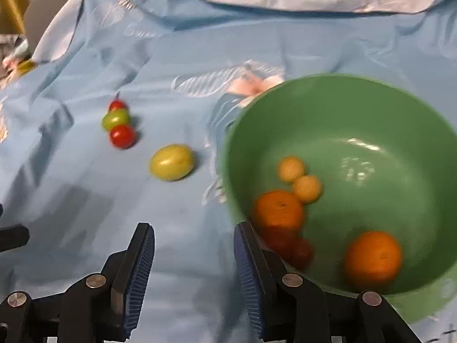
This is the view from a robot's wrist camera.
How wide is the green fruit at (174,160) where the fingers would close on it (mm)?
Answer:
46 millimeters
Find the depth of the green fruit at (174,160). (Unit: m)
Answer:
0.265 meters
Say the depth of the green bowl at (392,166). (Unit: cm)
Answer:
21.7 centimeters
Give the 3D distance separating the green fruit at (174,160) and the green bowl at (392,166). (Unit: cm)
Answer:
22.0 centimeters
